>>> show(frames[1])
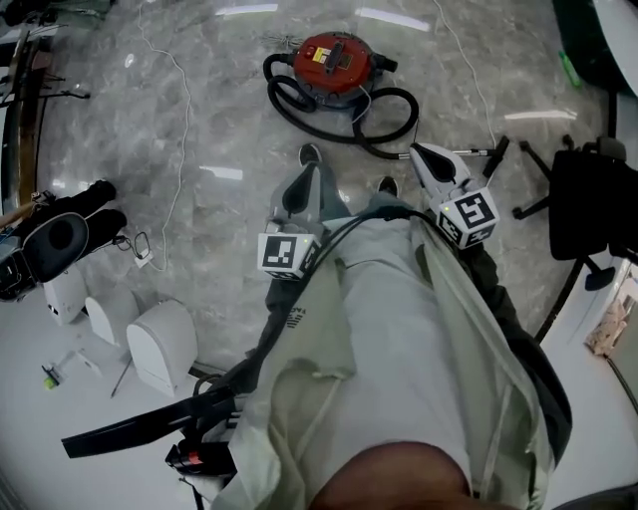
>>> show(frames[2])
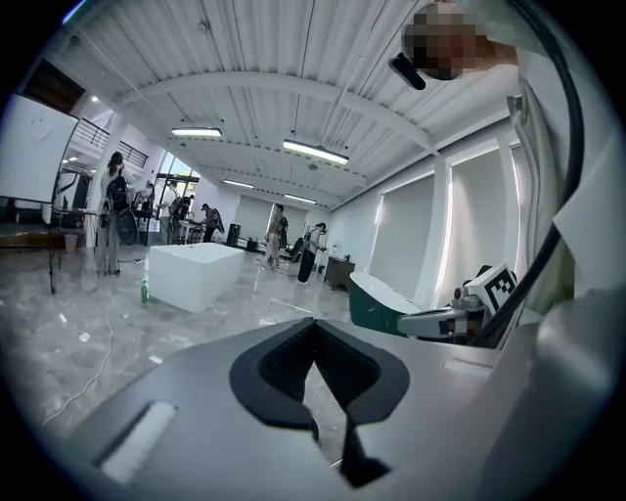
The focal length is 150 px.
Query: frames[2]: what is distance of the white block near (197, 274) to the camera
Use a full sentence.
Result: The photo places the white block near (197, 274) at a depth of 4.1 ft.
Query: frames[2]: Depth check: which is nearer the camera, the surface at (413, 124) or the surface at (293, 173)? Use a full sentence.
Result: Looking at the surface at (413, 124) and the surface at (293, 173), the camera sits closer to the surface at (413, 124).
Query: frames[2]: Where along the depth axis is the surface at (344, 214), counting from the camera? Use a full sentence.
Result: The camera depth at the surface at (344, 214) is 15.7 ft.
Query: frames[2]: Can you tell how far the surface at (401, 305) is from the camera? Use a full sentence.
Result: Seen from the camera, the surface at (401, 305) lies at a depth of 5.1 ft.
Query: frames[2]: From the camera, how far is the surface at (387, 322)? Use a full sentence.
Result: The camera depth at the surface at (387, 322) is 4.6 ft.
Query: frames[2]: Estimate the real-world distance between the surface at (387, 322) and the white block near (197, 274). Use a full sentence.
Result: The surface at (387, 322) and the white block near (197, 274) are 6.8 ft apart.
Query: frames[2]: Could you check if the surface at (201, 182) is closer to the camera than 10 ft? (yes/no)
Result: no
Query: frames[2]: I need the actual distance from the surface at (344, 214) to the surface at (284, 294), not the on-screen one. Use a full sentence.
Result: The straight-line distance between the surface at (344, 214) and the surface at (284, 294) is 11.1 ft.
